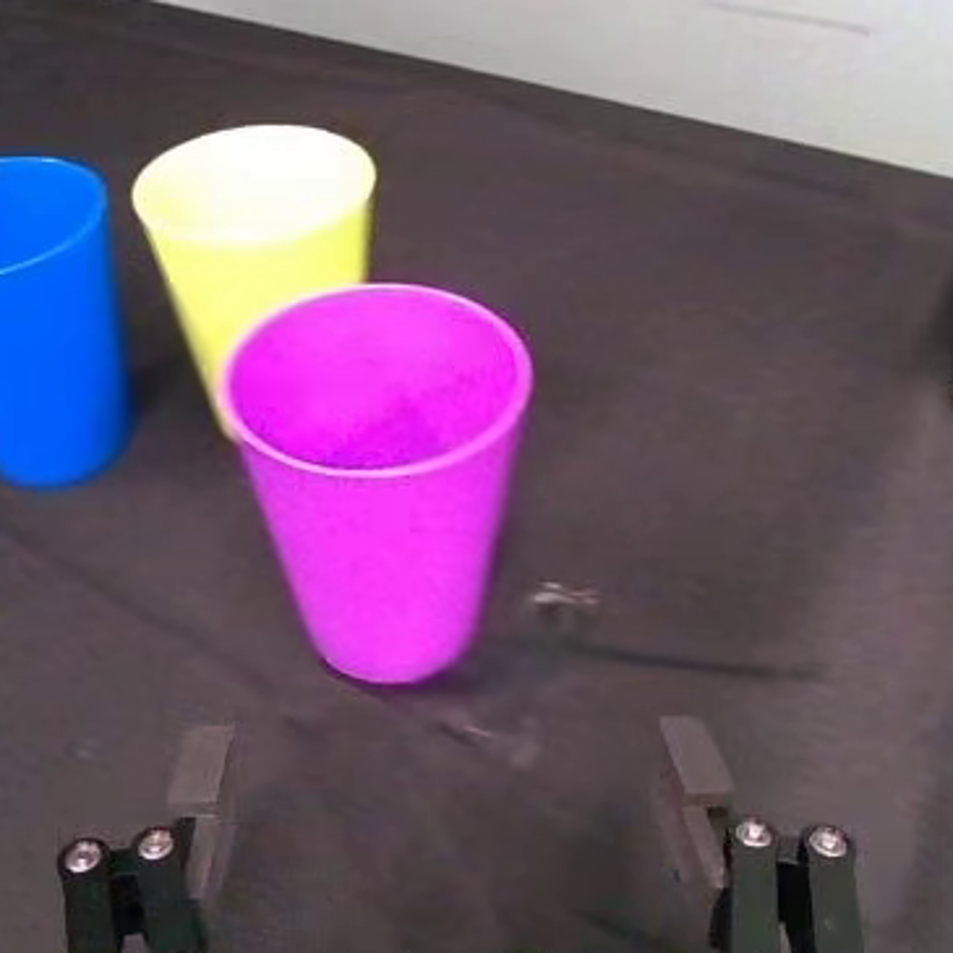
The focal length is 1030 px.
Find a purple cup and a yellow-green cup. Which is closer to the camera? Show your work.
Purple cup: at (377, 400), depth ≈ 25.5 cm
Yellow-green cup: at (254, 212), depth ≈ 31.1 cm
Compare the depths: 25.5 < 31.1
Closer to the camera: purple cup
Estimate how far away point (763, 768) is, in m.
0.231
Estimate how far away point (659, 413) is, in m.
0.322
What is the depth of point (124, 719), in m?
0.248
